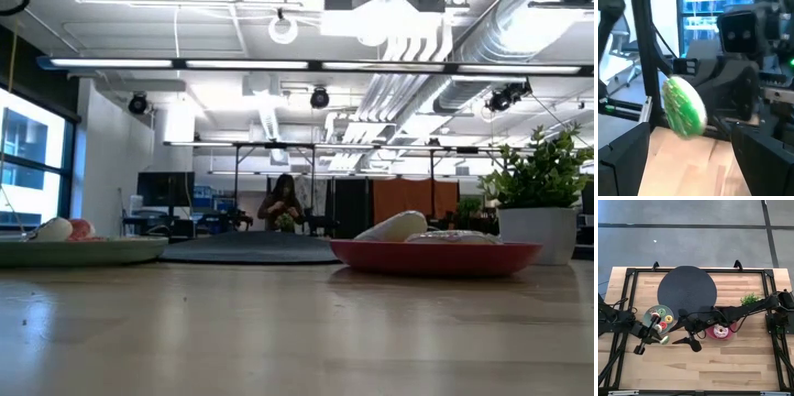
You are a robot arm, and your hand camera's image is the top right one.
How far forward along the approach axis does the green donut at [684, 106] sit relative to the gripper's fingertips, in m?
roughly 0.015 metres
